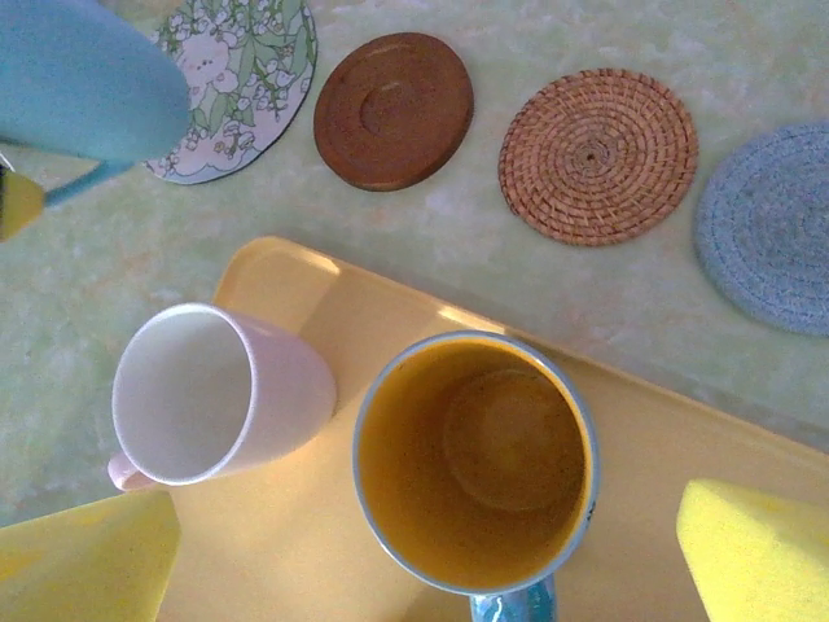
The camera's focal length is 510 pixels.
A gripper closing on the white mug located at (194, 395) needs an opening of about 4 in.
distance from the pale blue cup located at (78, 78) to the blue mug located at (473, 460) is roughly 10 in
Of the floral coaster located at (240, 78) and the blue mug located at (473, 460), nearest the camera position is the blue mug.
